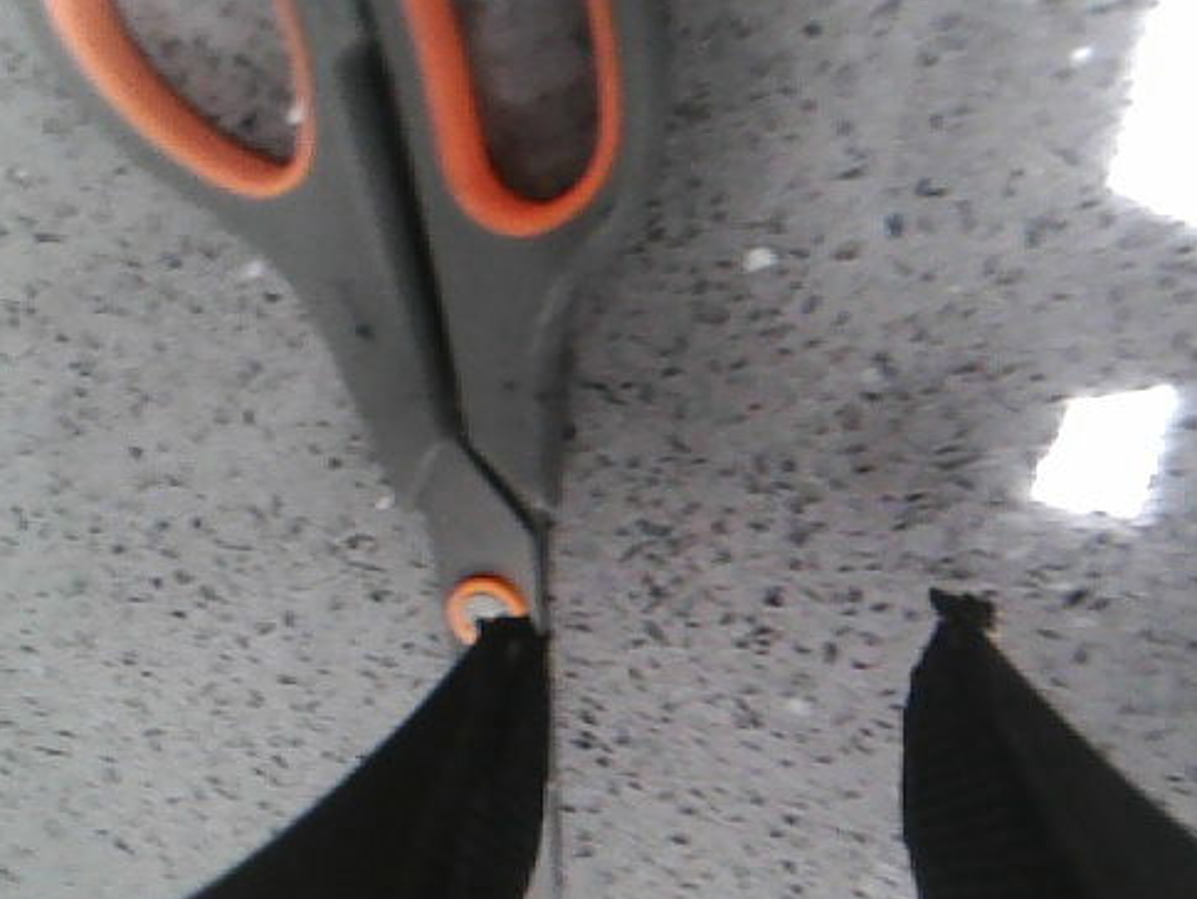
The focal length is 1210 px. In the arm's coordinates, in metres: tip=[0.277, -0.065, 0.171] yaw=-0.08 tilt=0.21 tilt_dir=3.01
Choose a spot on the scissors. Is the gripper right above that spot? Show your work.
Scissors: pixel (438, 277)
Where the gripper would land: (804, 480)
Offset right in the image ≈ -0.048 m
Offset up in the image ≈ 0.025 m
Image right, in the arm's axes = (cos(yaw), sin(yaw)) = (cos(-0.08), sin(-0.08)) = (0.997, -0.080)
Image up, in the arm's axes = (-sin(yaw), cos(yaw)) = (0.080, 0.997)
Move = offset right * image right + offset up * image up = -0.048 * (0.997, -0.080) + 0.025 * (0.080, 0.997) = (-0.046, 0.029) m
Goal = tip + move = (0.277, -0.065) + (-0.046, 0.029) = (0.231, -0.036) m
Distance to move = sqrt((-0.046)^2 + 0.029^2) = 0.054 m
Lined up (within 0.02 m)? 0.054 >= 0.02, so no
